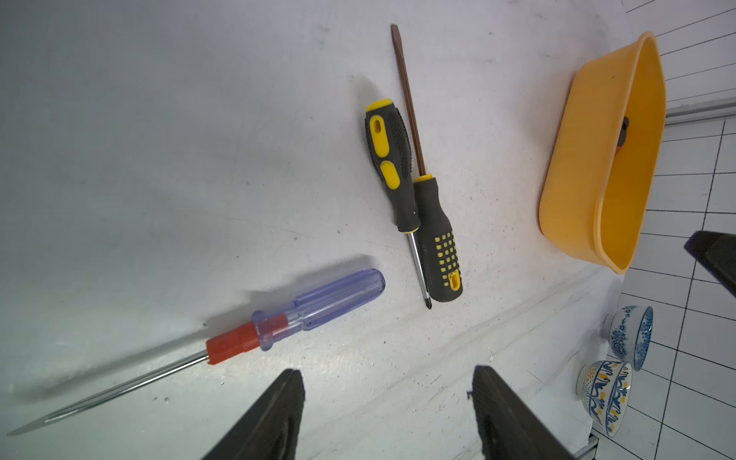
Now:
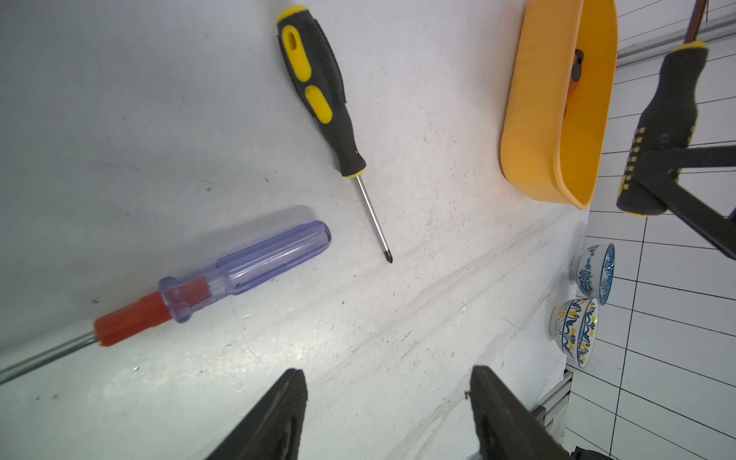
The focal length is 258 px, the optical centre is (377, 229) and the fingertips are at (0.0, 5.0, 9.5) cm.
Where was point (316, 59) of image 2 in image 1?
[395, 141]
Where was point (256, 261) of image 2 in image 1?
[325, 303]
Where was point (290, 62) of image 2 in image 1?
[372, 141]
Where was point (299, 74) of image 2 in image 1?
[379, 152]
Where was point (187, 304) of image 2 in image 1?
[272, 335]
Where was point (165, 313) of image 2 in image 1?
[255, 341]
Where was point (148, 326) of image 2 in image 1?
[242, 351]
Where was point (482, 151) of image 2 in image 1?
[521, 208]
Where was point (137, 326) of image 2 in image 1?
[235, 350]
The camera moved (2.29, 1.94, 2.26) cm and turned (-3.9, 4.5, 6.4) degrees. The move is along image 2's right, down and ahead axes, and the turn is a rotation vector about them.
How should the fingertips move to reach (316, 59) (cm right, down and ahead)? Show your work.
Same point in image 1: (395, 141)
Lens distortion: small
Corrected for the turn = (395, 141) rotated by (3.9, -4.5, -6.4) degrees = (364, 121)
Disparity in y = 121 − 59 = 62 px
Pixels from centre = 121 − 229 = -108 px
Depth = (focal length × move down − pixels from centre × move ahead) ÷ disparity = (258 × 1.94 − (-108) × 2.26) ÷ 62 = (500.52 − (-244.08)) ÷ 62 = 744.6 ÷ 62 = 12.0 cm
Right of the camera ≈ -2.8 cm
Down from the camera ≈ -7.4 cm
From the fingertips = (right, down, depth) − fingertips = (-2.8, -7.4, 12.0) − (0.0, 5.0, 9.5) = (-2.8, -12.4, 2.5) cm
Is that point where the fingertips would close? no
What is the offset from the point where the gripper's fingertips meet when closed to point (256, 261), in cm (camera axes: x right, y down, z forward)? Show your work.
Same point in image 1: (325, 303)
Lens distortion: small
Corrected for the turn = (325, 303) rotated by (3.9, -4.5, -6.4) degrees = (312, 292)
Disparity in x = 312 − 256 = 56 px
Pixels from centre = 312 − 377 = -65 px
Depth = (focal length × move right − pixels from centre × move ahead) ÷ disparity = (258 × 2.29 − (-65) × 2.26) ÷ 56 = (590.82 − (-146.9)) ÷ 56 = 737.72 ÷ 56 = 13.2 cm
Right of the camera = (x − centre x) × depth ÷ focal length = (256 − 377) × 13.2 ÷ 258 = -6.2 cm
Down from the camera = (y − centre y) × depth ÷ focal length = (261 − 229) × 13.2 ÷ 258 = 1.6 cm
From the fingertips = (right, down, depth) − fingertips = (-6.2, 1.6, 13.2) − (0.0, 5.0, 9.5) = (-6.2, -3.4, 3.7) cm
Is that point where the fingertips would close? no
